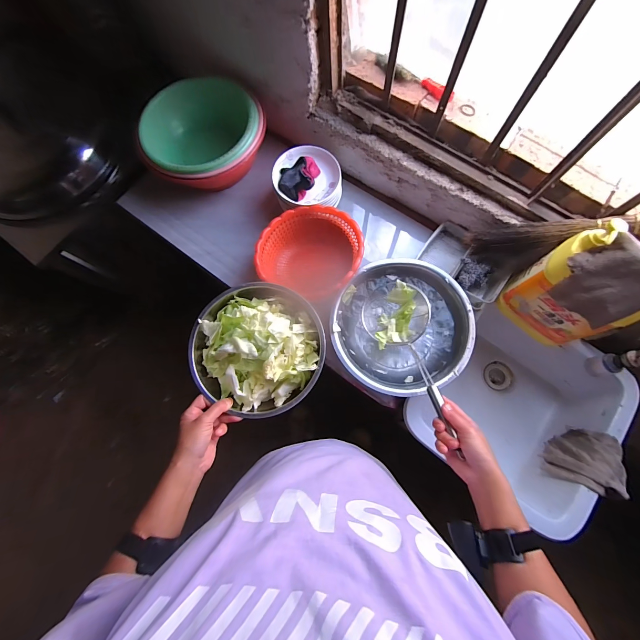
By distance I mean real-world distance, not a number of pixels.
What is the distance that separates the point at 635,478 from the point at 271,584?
1790mm

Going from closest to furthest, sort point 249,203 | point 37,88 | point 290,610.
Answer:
1. point 290,610
2. point 249,203
3. point 37,88

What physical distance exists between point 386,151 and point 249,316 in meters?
0.580

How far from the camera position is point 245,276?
84.0 cm

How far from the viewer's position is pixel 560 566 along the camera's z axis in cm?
131.2

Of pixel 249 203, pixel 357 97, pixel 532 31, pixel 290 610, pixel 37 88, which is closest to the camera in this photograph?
pixel 290 610

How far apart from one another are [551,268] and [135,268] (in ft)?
5.997

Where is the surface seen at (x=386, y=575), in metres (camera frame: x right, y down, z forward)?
(0.050, 0.191, 0.224)

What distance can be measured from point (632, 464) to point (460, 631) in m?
1.643

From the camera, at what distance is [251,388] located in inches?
21.08

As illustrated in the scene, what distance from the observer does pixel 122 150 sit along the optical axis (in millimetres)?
998

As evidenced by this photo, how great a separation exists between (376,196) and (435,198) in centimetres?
19.3

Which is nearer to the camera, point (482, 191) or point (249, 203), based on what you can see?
point (482, 191)

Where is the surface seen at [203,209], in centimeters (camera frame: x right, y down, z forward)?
(-35.1, -33.0, 89.7)

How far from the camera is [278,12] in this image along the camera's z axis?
2.074ft

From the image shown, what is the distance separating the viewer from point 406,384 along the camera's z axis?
0.691 metres

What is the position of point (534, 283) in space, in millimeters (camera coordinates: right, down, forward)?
(467, -80, 651)

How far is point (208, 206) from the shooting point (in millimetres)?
896

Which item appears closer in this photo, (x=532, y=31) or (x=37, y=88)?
(x=532, y=31)

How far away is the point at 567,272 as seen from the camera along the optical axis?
57.9 cm

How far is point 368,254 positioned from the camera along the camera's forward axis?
58.41 inches

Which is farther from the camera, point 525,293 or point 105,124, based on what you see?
point 105,124

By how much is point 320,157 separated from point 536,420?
0.969 m
